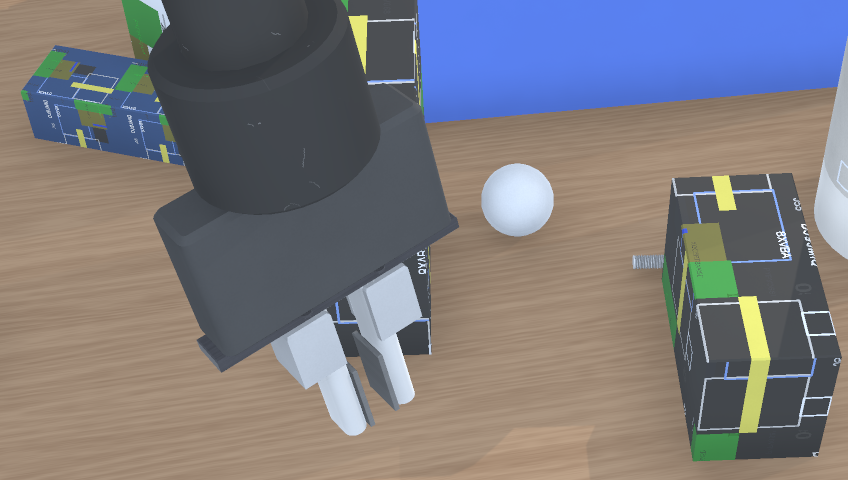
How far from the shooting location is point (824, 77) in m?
0.90

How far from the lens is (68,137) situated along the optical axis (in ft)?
2.94

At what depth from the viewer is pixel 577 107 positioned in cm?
90.3

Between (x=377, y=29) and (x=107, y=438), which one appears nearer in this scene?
(x=377, y=29)

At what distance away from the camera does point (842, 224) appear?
0.80 meters

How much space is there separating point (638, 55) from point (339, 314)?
25.5 centimetres

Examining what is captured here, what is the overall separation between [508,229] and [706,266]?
0.456 ft

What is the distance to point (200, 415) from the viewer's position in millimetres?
756

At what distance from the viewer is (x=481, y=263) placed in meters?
0.82

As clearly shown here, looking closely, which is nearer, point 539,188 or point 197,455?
point 197,455

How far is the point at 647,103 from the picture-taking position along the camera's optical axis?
0.91 m

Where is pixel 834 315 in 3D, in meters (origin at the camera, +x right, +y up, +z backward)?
(0.214, -0.039, -0.783)

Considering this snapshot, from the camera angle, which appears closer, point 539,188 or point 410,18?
point 410,18

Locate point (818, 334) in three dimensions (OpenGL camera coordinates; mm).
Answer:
(177, -43, -676)

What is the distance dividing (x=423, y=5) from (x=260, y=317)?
329 millimetres

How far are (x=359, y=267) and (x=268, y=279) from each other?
1.56 inches

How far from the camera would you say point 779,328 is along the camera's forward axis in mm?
679
